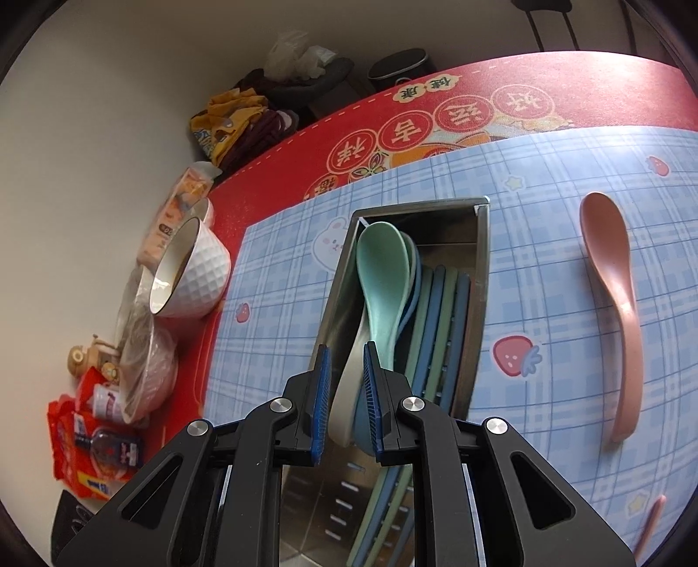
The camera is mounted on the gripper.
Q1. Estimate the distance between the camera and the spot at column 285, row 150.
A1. 16.5 inches.

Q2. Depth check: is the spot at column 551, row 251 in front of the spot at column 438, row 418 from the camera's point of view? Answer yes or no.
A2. No.

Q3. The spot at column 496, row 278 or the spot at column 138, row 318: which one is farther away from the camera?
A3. The spot at column 138, row 318.

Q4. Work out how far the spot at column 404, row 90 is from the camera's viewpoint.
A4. 12.0 inches.

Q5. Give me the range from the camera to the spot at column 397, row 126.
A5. 10.8 inches.

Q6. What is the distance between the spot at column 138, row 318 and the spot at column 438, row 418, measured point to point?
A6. 17.6 inches.

